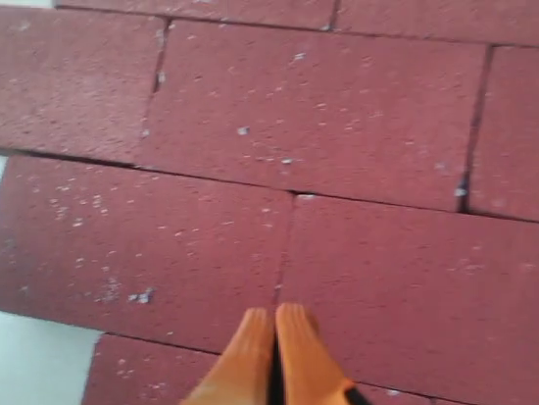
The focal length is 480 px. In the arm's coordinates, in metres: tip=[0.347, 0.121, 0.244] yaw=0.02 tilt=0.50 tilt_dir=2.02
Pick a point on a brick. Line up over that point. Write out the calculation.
Brick: at (363, 118)
Where the gripper would land: (343, 290)
Error right in the image ≈ 0.013 m
Error up in the image ≈ 0.122 m
Image right, in the arm's axes = (cos(yaw), sin(yaw)) = (cos(0.02), sin(0.02)) = (1.000, 0.020)
Image up, in the arm's axes = (-sin(yaw), cos(yaw)) = (-0.020, 1.000)
Move = error right * image right + error up * image up = 0.013 * (1.000, 0.020) + 0.122 * (-0.020, 1.000) = (0.011, 0.122) m
New position = tip + move = (0.347, 0.121) + (0.011, 0.122) = (0.358, 0.243) m
Length of the move = sqrt(0.011^2 + 0.122^2) = 0.122 m
Lined up before moving (within 0.02 m)? 0.122 >= 0.02, so no
